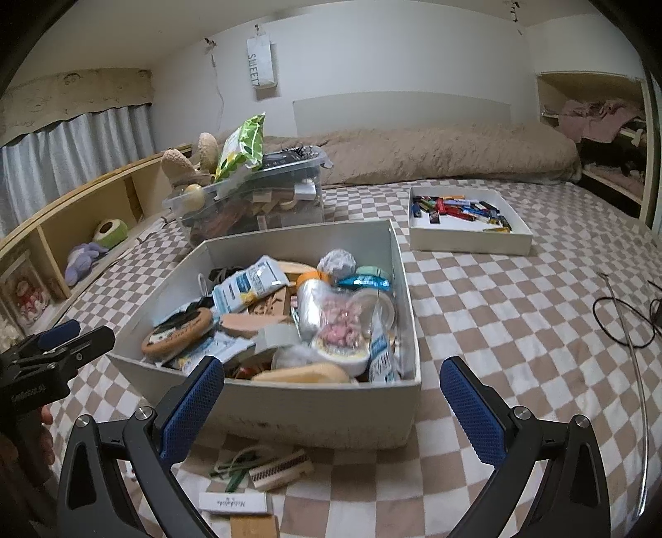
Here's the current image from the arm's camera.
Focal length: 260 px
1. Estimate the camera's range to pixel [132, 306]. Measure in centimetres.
44.8
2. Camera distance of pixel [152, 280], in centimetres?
53.7
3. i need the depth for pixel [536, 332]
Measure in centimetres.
25.8
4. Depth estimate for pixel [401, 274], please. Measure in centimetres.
23.7
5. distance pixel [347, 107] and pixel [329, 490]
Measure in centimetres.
133.8
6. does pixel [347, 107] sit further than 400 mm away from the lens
yep
